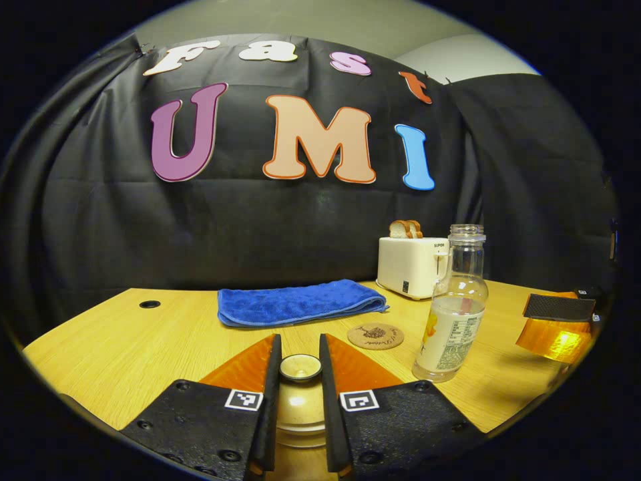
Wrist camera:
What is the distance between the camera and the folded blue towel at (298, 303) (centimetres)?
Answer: 37.2
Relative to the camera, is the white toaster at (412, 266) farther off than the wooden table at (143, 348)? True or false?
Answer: true
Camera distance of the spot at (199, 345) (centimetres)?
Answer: 23.8
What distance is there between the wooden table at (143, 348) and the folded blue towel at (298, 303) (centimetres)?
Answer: 28.3
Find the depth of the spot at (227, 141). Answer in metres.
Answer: 0.483
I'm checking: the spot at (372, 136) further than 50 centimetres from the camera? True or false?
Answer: true
